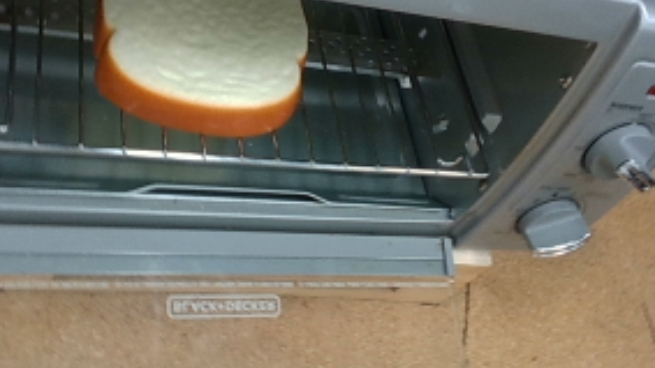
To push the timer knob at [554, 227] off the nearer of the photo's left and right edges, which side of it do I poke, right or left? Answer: left
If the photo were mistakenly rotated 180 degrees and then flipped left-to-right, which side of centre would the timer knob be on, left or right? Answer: right
